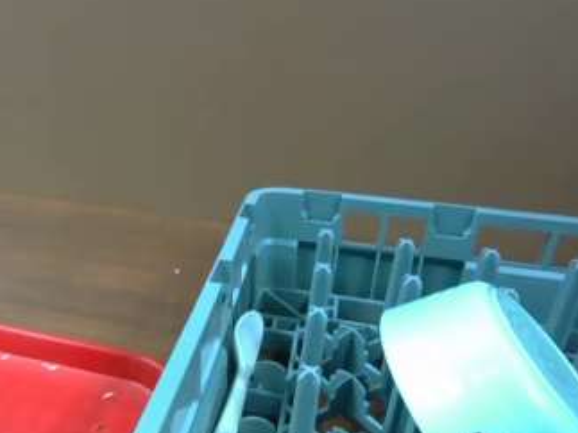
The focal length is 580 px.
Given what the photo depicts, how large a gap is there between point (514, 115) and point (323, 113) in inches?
6.74

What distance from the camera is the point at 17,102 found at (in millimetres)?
631

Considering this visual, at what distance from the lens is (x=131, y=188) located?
0.653m

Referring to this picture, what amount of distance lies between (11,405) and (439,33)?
472 mm

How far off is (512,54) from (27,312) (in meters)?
0.475

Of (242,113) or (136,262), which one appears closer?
(136,262)

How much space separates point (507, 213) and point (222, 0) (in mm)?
324

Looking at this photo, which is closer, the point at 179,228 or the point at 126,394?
the point at 126,394

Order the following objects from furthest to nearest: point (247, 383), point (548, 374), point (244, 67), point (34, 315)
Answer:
point (244, 67) → point (34, 315) → point (247, 383) → point (548, 374)

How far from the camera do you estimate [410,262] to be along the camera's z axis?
45.1cm

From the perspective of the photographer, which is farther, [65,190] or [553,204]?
[65,190]

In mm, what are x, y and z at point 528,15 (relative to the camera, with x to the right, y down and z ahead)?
(199, -170, 549)

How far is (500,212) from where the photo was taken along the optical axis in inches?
17.62

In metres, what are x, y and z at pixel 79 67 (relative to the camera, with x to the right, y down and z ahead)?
(-0.226, -0.163, 0.608)

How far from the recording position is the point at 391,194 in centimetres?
62.1

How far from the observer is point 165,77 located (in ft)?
1.981

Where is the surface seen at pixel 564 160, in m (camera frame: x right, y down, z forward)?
(0.247, -0.050, 0.591)

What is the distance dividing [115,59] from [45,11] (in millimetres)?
90

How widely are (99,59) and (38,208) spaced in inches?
7.26

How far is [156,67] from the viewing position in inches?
23.61

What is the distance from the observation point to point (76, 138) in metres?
0.639

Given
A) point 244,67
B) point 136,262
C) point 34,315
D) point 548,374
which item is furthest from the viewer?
point 244,67

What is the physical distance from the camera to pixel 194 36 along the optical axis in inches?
23.05
